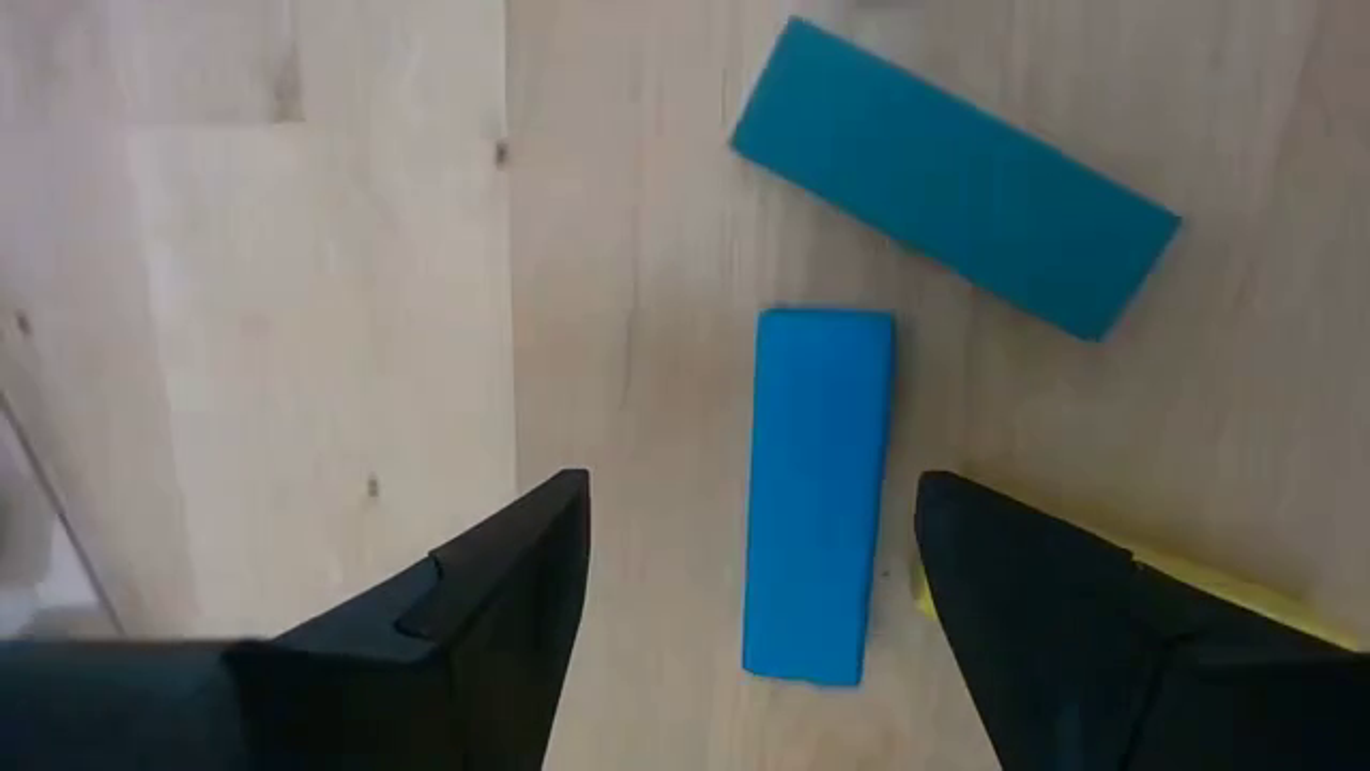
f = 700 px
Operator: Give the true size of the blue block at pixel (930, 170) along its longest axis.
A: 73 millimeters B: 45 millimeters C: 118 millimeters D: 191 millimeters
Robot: A
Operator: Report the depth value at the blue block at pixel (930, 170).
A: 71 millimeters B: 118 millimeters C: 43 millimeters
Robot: B
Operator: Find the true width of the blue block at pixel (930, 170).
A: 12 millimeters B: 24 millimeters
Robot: B
